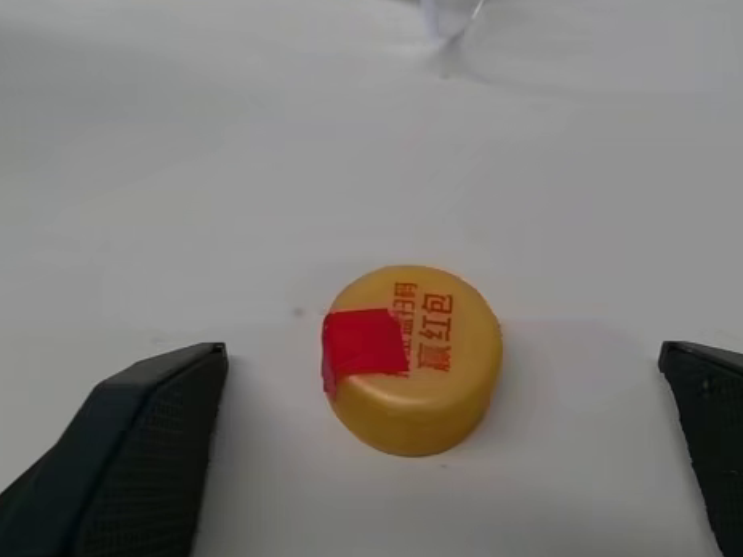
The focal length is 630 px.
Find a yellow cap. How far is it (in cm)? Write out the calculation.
Location: (417, 413)
Edge pixels: (415, 266), (418, 454)
Apparent span = √((418 − 415)² + (454 − 266)²) = 188 px
Actual span ≈ 3.0 cm
Distance from the camera = focal length × actual span / apparent span = 630 × 3.0 / 188 = 10.1 cm
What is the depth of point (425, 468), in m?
0.102
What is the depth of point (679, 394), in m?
0.093
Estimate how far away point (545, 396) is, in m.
0.108
